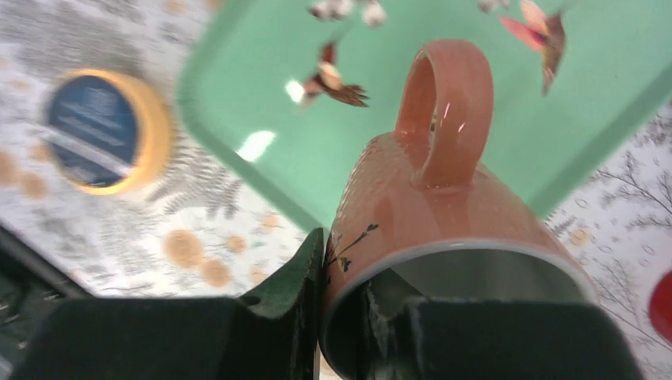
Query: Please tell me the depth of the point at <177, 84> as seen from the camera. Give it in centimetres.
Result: 31.1 cm
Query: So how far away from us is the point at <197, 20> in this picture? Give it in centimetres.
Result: 29.7 cm
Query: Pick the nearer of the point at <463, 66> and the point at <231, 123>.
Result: the point at <463, 66>
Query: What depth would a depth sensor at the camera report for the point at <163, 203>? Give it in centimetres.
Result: 33.6 cm
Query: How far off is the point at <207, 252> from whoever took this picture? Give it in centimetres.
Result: 34.0 cm
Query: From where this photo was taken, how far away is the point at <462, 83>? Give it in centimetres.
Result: 8.7 cm
